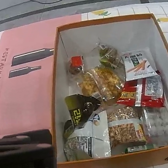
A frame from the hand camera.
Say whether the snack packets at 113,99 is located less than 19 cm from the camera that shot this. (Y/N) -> N.
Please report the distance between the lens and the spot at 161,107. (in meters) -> Approx. 0.345 m.
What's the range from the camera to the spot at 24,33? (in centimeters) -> Approx. 62.1 cm.
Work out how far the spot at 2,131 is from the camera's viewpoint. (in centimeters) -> Approx. 42.3 cm.
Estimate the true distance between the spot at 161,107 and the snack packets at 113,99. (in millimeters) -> Approx. 94 mm.
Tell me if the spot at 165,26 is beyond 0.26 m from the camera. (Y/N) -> Y.
